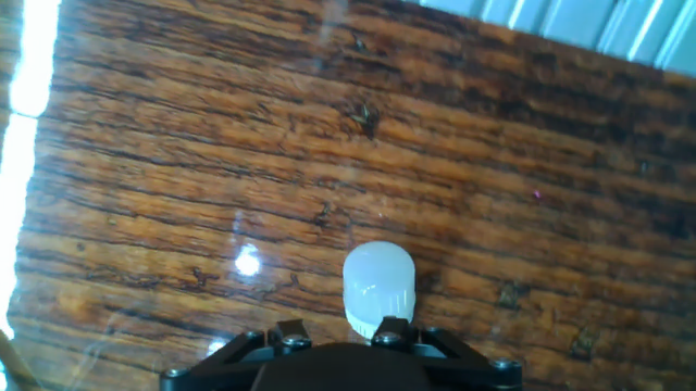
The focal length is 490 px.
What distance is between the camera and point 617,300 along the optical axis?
376mm

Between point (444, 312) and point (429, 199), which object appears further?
point (444, 312)

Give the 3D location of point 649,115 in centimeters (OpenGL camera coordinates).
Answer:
(19.6, 5.0, -32.4)

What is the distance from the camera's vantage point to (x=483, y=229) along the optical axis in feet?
1.164

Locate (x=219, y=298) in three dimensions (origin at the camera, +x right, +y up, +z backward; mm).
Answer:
(-101, -82, -376)

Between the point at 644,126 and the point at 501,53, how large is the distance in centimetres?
11.0

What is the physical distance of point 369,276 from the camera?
0.314 meters

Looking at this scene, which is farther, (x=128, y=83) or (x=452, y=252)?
(x=452, y=252)

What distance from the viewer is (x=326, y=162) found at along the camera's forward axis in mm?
337

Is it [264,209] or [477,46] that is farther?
[264,209]

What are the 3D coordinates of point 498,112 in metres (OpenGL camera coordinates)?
(0.097, 0.052, -0.324)

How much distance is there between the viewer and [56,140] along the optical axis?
332 mm

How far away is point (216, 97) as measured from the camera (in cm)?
32.1

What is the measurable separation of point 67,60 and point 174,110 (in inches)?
2.79

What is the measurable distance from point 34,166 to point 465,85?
29.7 cm

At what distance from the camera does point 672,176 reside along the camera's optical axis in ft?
1.113

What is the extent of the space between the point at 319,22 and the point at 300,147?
0.267 feet

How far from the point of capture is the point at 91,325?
385mm

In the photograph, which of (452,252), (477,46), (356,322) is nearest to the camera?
(477,46)

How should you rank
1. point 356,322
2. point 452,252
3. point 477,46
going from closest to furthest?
point 477,46, point 356,322, point 452,252

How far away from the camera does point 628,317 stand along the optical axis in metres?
0.381

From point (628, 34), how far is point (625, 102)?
43 mm

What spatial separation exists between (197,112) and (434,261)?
0.198m
